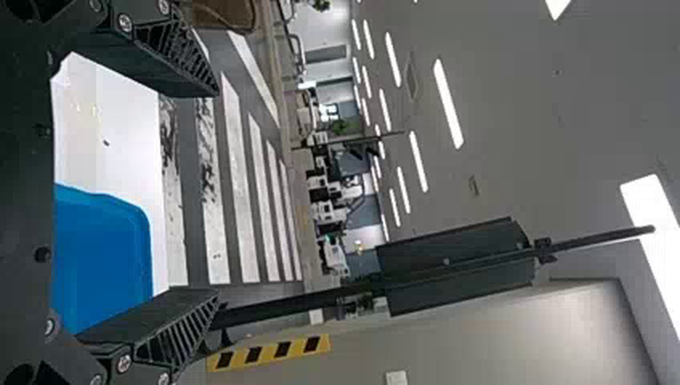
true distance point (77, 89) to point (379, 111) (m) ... 7.53
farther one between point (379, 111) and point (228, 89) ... point (379, 111)
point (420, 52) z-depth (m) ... 5.29
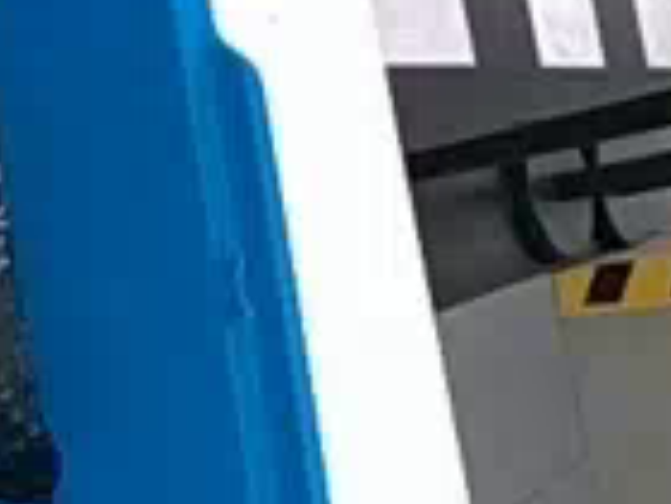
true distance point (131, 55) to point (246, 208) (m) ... 0.04
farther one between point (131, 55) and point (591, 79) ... point (591, 79)
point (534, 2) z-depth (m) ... 2.44
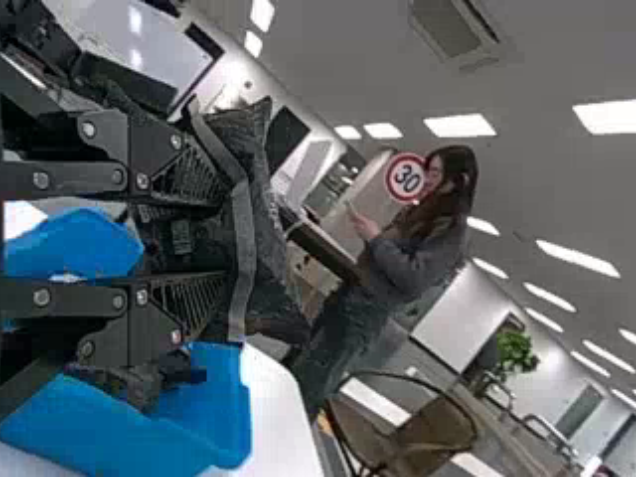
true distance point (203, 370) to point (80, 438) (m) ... 0.17
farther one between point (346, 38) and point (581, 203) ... point (346, 38)
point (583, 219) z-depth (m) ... 4.01
